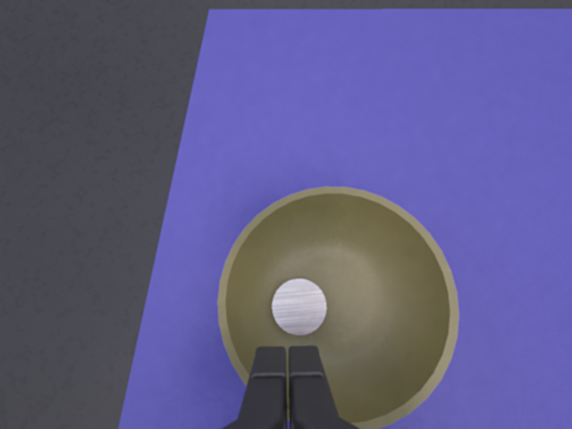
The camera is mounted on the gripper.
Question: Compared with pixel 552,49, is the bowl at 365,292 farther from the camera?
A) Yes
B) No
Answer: B

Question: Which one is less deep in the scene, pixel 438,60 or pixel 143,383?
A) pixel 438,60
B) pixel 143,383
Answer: B

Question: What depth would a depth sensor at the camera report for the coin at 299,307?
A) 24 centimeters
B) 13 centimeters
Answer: B

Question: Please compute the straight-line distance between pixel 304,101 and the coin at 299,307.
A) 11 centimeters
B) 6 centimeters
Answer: A

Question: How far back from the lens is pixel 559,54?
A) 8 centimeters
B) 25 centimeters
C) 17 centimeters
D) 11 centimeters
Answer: C

